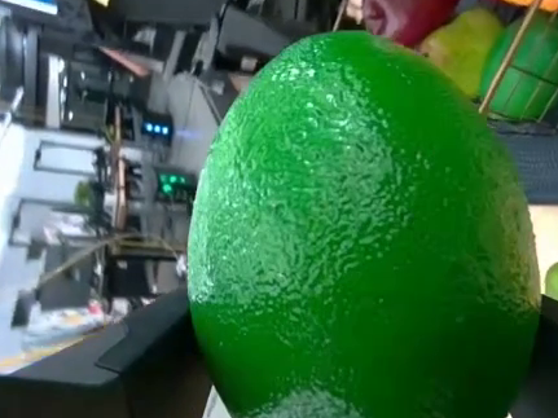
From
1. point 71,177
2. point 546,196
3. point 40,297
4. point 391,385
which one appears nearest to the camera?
point 391,385

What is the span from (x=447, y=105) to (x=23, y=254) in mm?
5170

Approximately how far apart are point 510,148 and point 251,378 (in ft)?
1.169

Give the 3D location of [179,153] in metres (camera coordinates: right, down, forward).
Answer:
(-1.225, -0.690, 5.363)

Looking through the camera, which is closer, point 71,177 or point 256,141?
point 256,141

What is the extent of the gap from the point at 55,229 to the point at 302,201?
5154 mm

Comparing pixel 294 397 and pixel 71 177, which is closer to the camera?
pixel 294 397

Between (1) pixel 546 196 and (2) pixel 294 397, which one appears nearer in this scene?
(2) pixel 294 397

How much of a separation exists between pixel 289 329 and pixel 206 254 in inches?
0.78

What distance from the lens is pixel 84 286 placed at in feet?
15.134

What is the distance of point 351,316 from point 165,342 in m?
0.032

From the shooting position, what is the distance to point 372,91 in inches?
2.58

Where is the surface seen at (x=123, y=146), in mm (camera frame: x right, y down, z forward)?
(-1801, -724, 5082)

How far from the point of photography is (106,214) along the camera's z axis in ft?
15.925

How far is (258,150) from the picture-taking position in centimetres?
6.8

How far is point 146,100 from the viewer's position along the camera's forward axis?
17.410ft

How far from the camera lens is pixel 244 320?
0.223 ft

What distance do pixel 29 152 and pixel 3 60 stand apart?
98.1 cm

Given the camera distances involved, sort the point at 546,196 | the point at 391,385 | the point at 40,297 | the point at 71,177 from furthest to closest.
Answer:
the point at 71,177, the point at 40,297, the point at 546,196, the point at 391,385

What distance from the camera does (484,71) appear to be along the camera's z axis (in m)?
0.319

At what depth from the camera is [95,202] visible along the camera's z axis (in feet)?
15.872

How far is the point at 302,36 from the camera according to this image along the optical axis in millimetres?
251

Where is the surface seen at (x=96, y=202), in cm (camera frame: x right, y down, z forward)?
(-201.7, -6.9, 484.4)
